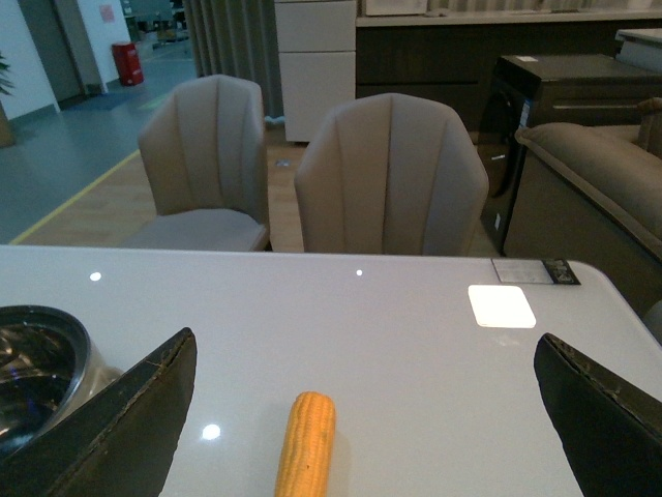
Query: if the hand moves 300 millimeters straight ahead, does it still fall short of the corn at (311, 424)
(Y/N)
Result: N.
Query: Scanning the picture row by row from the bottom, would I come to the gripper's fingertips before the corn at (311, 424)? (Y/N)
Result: N.
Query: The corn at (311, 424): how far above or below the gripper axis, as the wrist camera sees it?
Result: Down by 286 millimeters.
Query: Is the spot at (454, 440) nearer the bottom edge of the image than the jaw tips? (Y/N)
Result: Y.
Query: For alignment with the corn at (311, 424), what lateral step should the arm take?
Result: Left by 28 millimeters.
